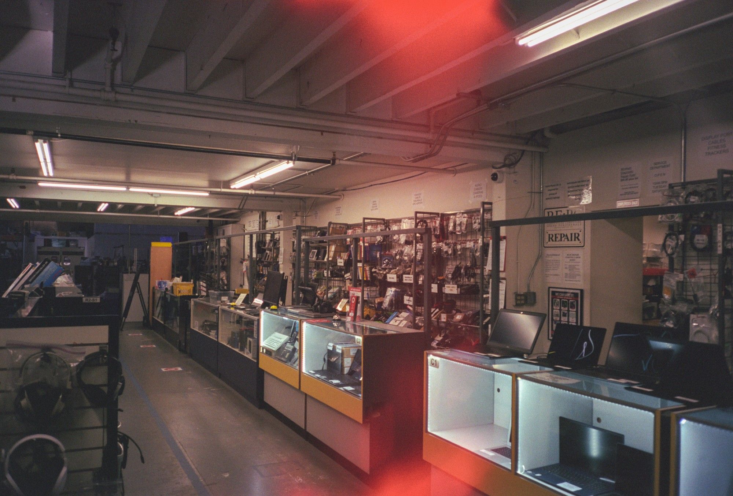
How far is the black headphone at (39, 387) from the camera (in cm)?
202.9
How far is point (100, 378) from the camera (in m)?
2.186
